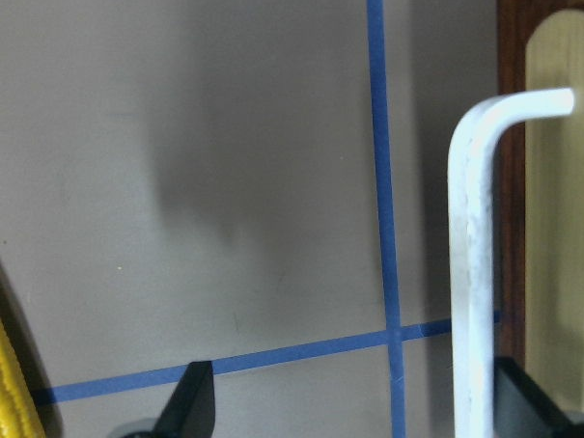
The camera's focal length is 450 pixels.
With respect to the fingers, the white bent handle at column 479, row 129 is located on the right.
